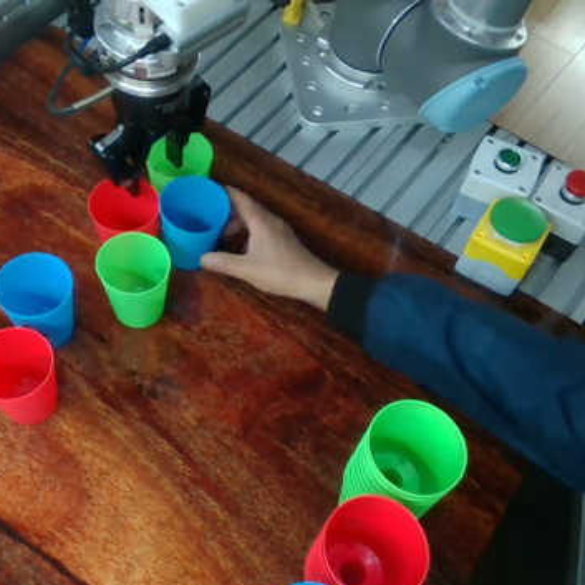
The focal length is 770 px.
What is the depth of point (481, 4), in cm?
79.6
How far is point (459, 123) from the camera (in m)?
0.90
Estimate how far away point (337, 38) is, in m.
0.99
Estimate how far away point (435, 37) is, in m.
0.84
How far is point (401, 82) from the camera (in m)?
0.91
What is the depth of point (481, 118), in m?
0.92
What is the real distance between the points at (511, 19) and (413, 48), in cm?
11.4
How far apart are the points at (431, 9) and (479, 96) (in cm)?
11.1
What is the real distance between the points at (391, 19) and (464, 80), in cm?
12.4
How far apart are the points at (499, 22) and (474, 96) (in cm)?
8.2
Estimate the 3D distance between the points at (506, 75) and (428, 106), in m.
0.09
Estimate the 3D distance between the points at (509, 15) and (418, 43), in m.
0.11
